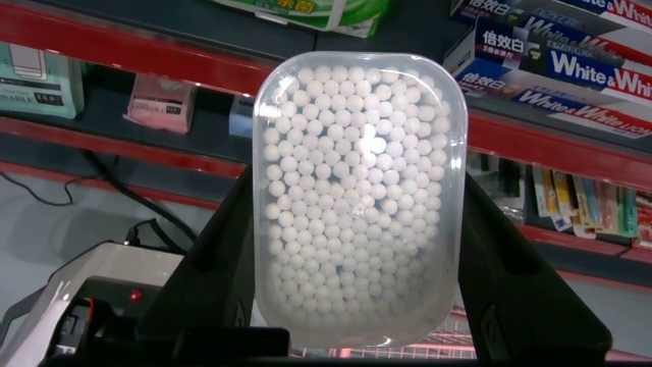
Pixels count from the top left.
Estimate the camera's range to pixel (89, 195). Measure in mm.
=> 1223 mm, roughly.
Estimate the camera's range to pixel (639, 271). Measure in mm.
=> 1174 mm, roughly.
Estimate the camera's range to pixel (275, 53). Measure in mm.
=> 308 mm, roughly.
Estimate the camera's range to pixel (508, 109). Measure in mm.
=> 332 mm, roughly.
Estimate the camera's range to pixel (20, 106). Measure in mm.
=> 632 mm, roughly.
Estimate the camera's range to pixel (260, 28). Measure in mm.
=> 311 mm, roughly.
